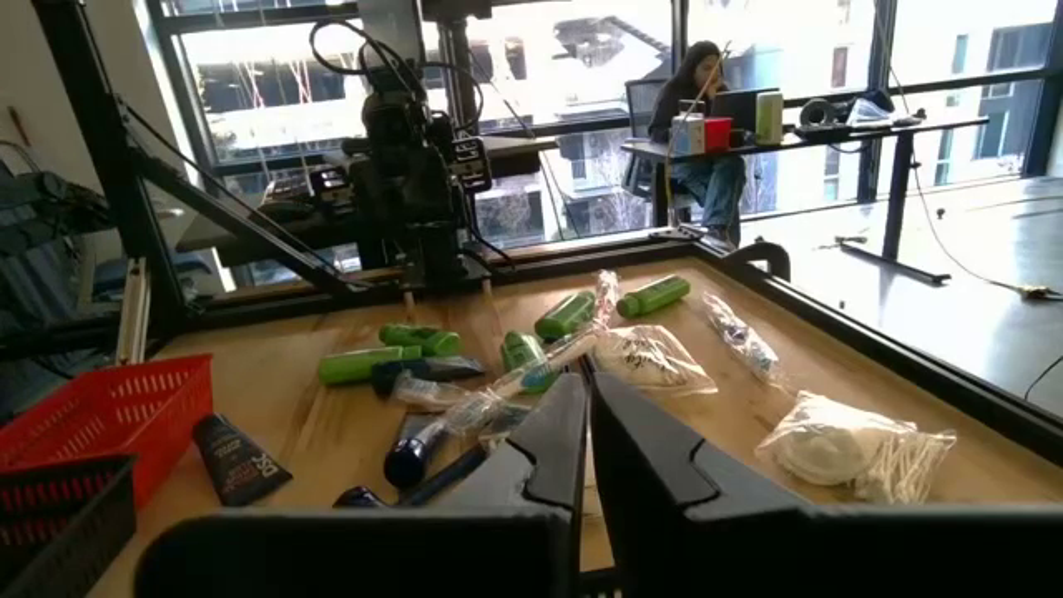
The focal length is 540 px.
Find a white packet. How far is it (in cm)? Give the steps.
Position in the image: (640, 351)
Endpoints: (595, 347), (699, 366)
Size in the image = sqrt((699 - 595)^2 + (366 - 347)^2) = 106 px
Real size ≈ 9.3 cm
Depth = focal length * real size / size in the image = 540 * 9.3 / 106 = 47.4 cm
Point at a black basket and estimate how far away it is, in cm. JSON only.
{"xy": [50, 563], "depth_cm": 27.7}
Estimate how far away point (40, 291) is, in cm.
239.7
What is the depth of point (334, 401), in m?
0.495
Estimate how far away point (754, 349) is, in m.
0.478
